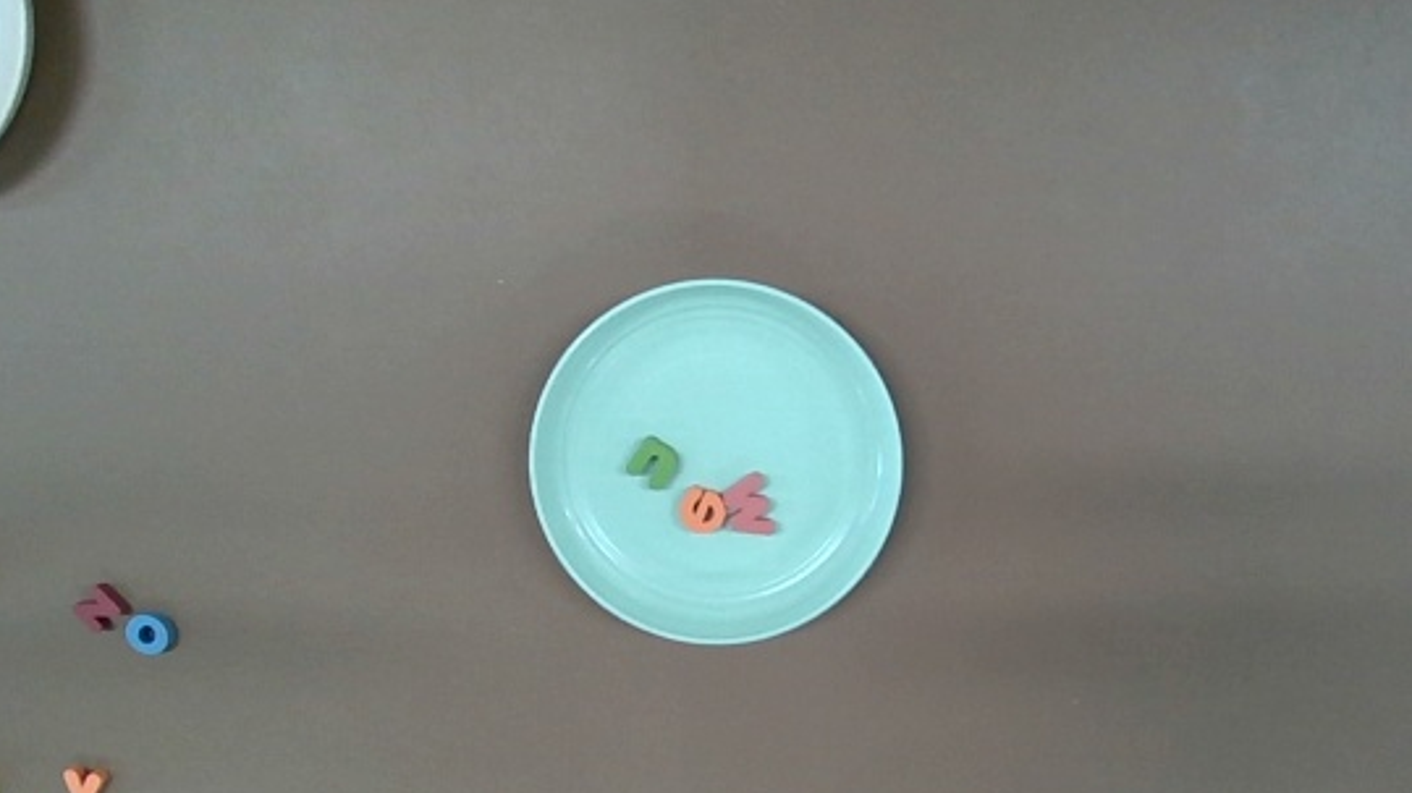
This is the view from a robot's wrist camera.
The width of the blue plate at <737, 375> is 198 millimeters.
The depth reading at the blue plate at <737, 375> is 549 millimeters.
